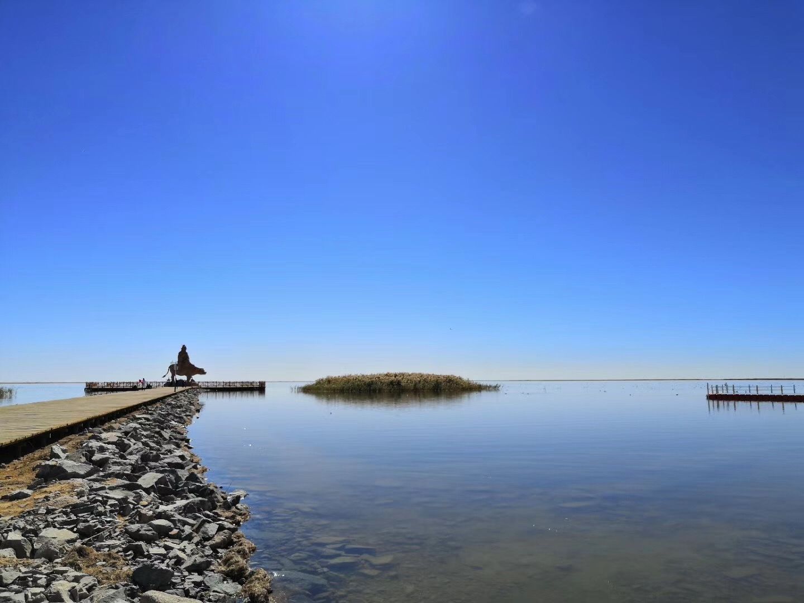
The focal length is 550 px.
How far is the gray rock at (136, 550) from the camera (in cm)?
784.8
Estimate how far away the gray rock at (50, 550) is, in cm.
720.7
